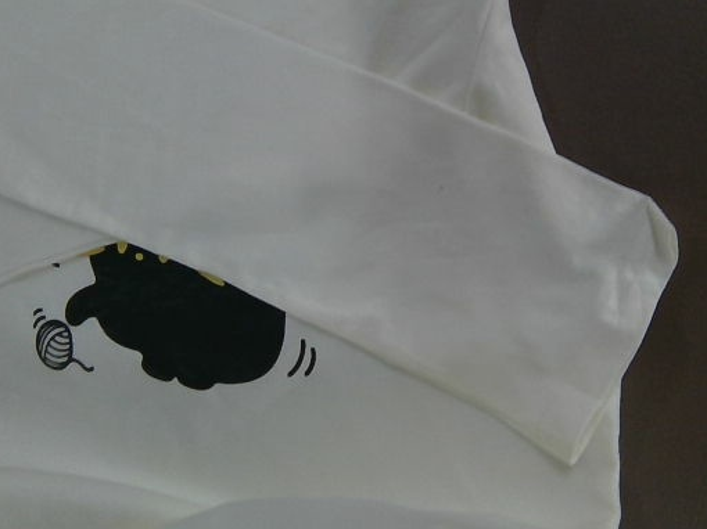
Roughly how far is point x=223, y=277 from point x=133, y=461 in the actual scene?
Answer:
11.3 cm
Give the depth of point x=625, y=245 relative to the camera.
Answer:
28.1 cm
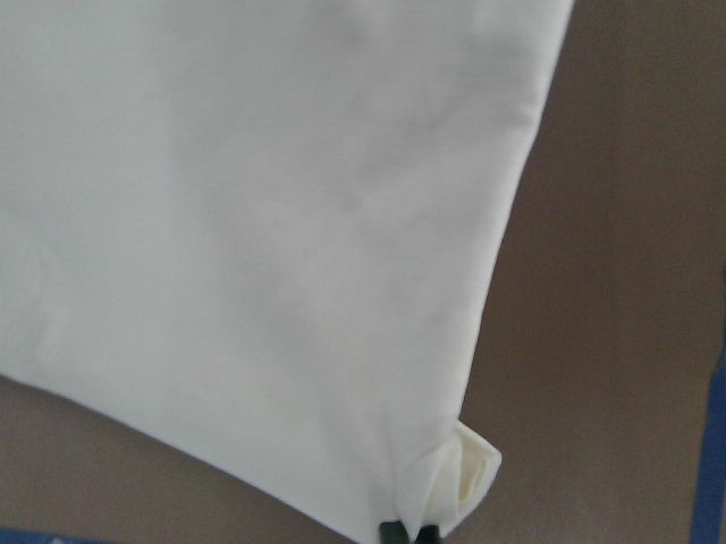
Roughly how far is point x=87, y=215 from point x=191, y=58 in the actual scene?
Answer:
7.6 cm
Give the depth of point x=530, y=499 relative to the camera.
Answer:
19.6 cm
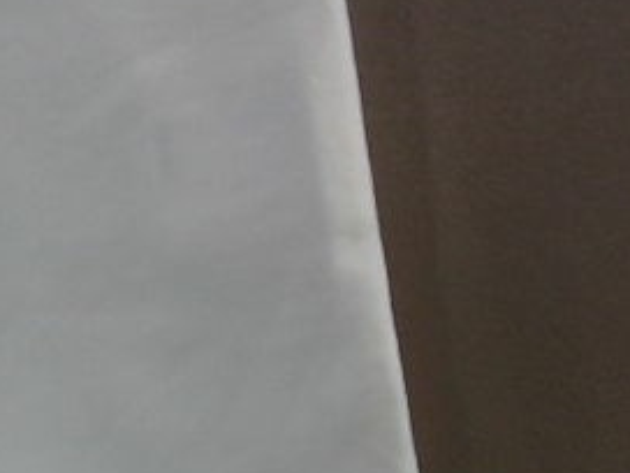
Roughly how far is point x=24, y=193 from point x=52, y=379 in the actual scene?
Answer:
2.9 cm
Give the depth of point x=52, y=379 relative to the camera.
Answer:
16.5 cm
